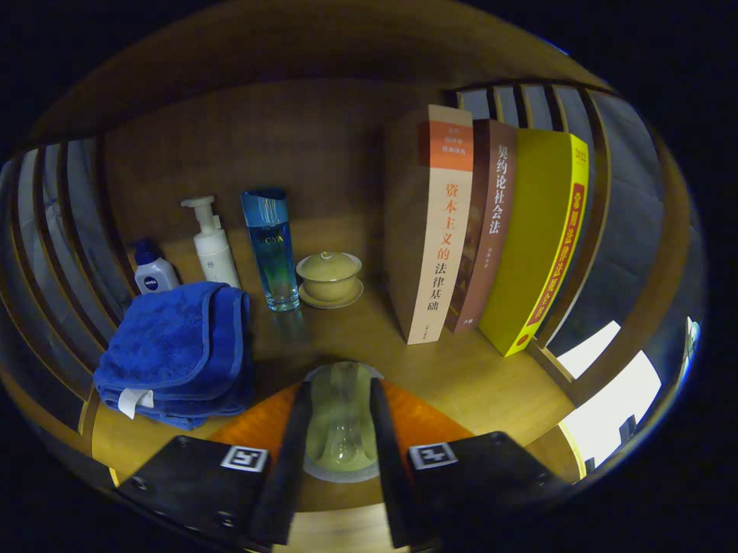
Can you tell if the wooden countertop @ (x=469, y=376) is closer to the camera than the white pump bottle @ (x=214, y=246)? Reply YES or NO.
YES
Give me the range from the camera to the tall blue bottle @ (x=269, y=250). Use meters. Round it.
0.27m
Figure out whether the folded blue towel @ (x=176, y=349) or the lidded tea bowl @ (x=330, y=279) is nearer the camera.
the folded blue towel
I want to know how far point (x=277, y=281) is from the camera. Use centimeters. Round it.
30cm
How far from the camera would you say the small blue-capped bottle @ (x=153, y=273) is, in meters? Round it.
0.25m
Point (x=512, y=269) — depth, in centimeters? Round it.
23cm
